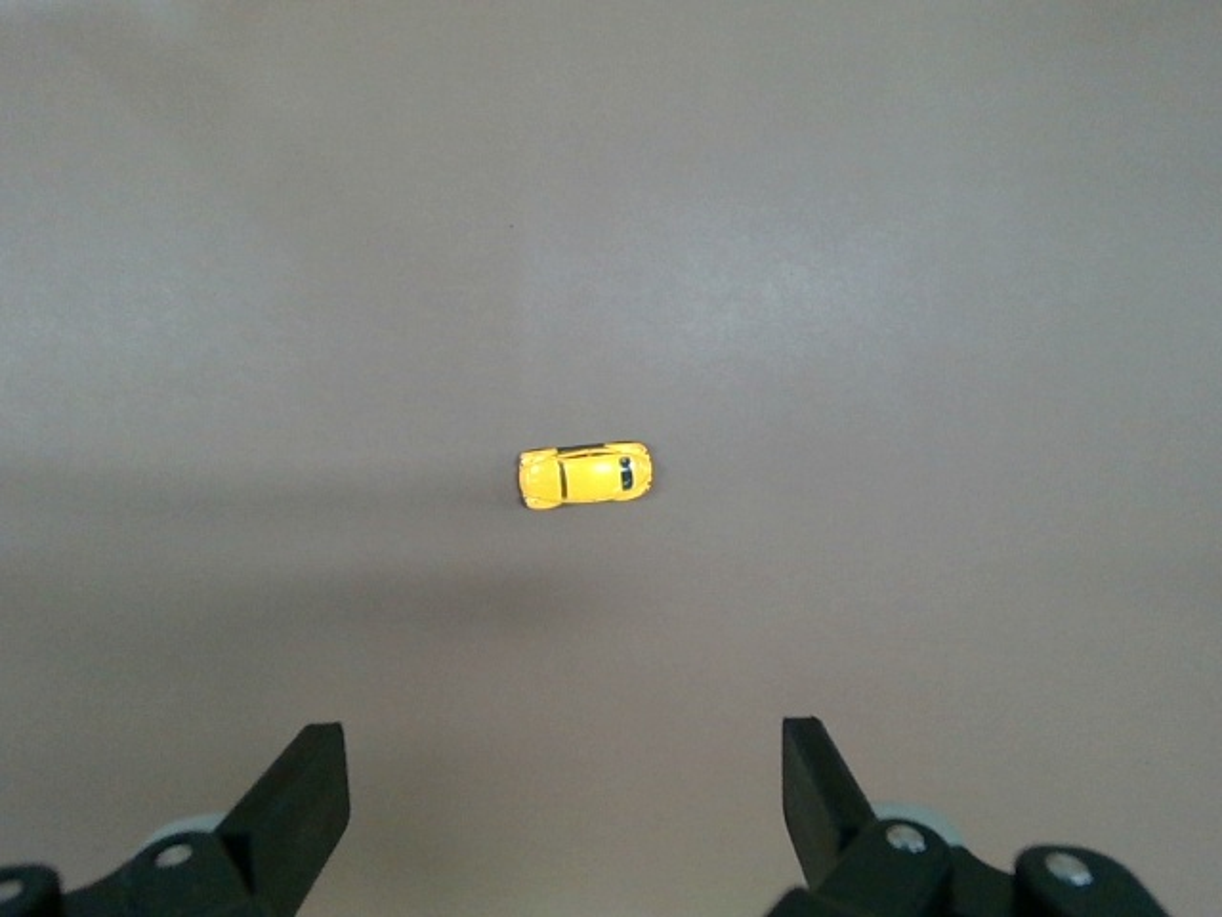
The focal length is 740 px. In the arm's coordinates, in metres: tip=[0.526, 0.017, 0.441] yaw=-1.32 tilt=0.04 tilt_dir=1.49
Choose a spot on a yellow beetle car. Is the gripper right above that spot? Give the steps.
Yellow beetle car: at (600, 472)
Where the gripper would land: (617, 483)
Error right in the image ≈ -0.013 m
Error up in the image ≈ 0.009 m
Image right, in the arm's axes = (cos(yaw), sin(yaw)) = (cos(-1.32), sin(-1.32)) = (0.248, -0.969)
Image up, in the arm's axes = (-sin(yaw), cos(yaw)) = (0.969, 0.248)
Move = error right · image right + error up · image up = -0.013 · (0.248, -0.969) + 0.009 · (0.969, 0.248) = (0.005, 0.015) m
Target = tip + move = (0.526, 0.017) + (0.005, 0.015) = (0.531, 0.032) m
Distance to move = √(0.005² + 0.015²) = 0.016 m
Lined up (within 0.02 m)? 0.016 < 0.02, so yes
